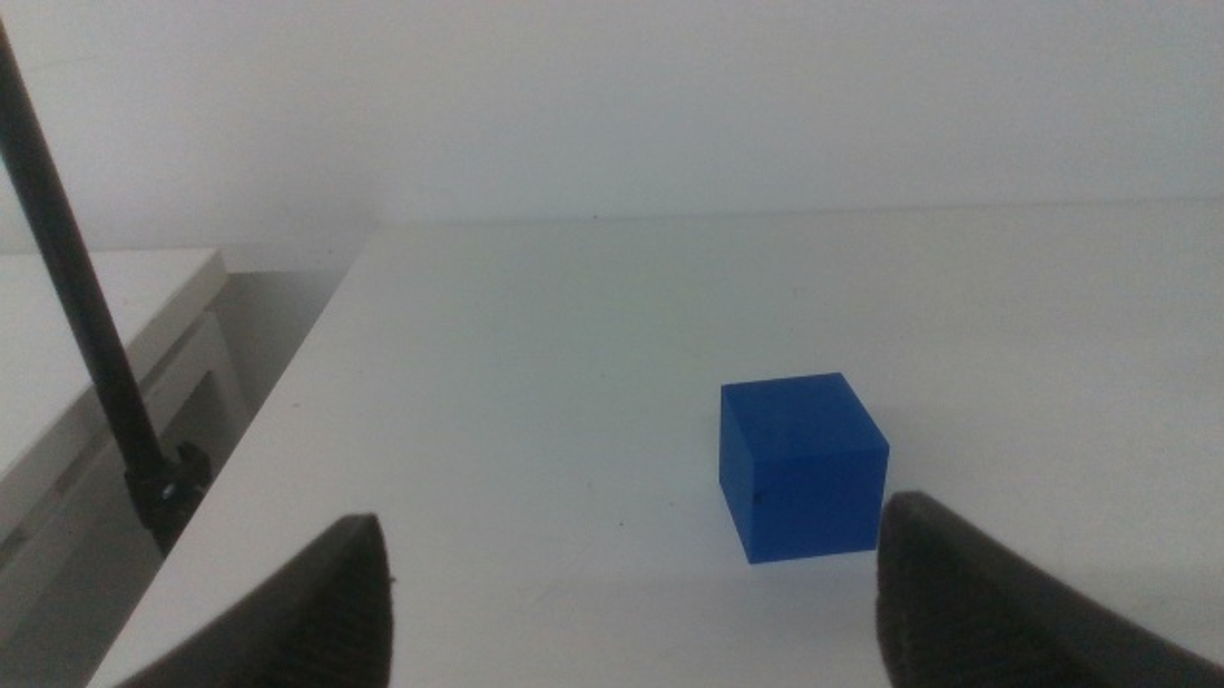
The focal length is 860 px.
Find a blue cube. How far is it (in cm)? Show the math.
Location: (800, 442)
Edges: (794, 379), (814, 554)
Span in pixels = sqrt((814 - 794)**2 + (554 - 379)**2) = 176 px
True span ~ 6.8 cm
Depth = focal length * true span / span in pixels = 860 * 6.8 / 176 = 33.2 cm
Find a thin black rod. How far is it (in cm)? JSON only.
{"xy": [23, 144], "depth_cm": 39.2}
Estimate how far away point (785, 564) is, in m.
0.333
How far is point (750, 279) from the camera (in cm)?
54.5
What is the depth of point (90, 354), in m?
0.444
